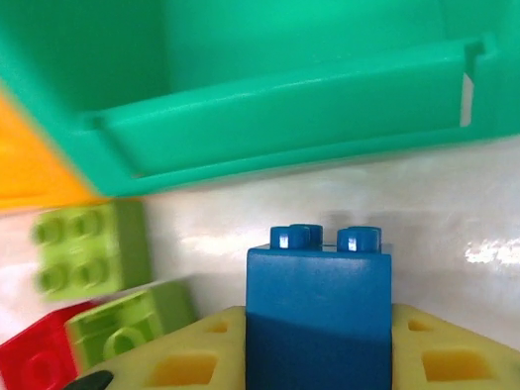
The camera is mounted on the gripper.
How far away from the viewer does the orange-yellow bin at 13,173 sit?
11.6 cm.
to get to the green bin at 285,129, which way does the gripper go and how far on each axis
Left: 0.5 cm, up: 4.2 cm, forward: 2.6 cm.
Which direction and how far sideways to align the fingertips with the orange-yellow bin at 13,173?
Left: 8.8 cm.
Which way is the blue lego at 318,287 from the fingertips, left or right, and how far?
Right: 0.2 cm.
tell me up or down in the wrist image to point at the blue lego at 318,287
Up.
